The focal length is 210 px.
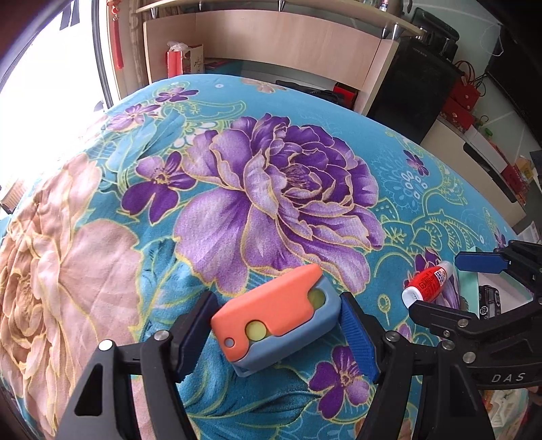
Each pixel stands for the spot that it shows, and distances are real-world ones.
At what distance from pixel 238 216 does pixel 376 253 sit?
4.45 inches

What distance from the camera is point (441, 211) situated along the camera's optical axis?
19.7 cm

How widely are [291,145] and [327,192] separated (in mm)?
69

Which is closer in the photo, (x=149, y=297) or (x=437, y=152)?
(x=149, y=297)

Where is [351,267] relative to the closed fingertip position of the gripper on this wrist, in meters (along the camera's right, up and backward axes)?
(0.057, 0.013, -0.016)

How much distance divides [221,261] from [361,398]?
133 mm

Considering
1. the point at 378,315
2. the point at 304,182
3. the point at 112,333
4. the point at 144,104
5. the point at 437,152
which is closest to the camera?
the point at 112,333

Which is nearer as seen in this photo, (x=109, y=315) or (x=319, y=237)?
(x=109, y=315)

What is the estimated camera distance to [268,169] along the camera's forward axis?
17.9 centimetres

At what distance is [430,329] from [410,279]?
6.3 centimetres

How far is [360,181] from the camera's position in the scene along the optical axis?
0.633 ft

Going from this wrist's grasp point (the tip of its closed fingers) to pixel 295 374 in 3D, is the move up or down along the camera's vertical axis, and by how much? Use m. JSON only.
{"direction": "down", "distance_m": 0.046}

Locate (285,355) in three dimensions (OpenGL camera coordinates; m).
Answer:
(0.005, -0.062, -0.099)

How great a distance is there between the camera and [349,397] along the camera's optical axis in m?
0.099

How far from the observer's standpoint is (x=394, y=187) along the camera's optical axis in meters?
0.198

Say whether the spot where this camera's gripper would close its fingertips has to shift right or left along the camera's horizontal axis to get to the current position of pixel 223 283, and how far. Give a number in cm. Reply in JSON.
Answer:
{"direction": "left", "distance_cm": 3.2}

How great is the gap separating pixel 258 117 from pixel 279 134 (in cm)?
4.3

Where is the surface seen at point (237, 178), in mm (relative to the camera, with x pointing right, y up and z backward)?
(-32, 51, -168)

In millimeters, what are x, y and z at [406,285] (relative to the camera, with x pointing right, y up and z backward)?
(112, -40, -149)

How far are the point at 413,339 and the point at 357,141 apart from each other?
0.745 feet

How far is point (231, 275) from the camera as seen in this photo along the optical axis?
12.9 centimetres

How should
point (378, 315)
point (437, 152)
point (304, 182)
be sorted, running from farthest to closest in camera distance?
point (437, 152), point (304, 182), point (378, 315)

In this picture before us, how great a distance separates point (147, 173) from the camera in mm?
154

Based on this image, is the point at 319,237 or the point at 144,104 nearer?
the point at 319,237

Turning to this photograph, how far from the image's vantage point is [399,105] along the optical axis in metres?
0.802

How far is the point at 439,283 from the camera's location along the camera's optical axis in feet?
0.436

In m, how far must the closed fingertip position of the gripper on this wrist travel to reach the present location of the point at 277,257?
0.025
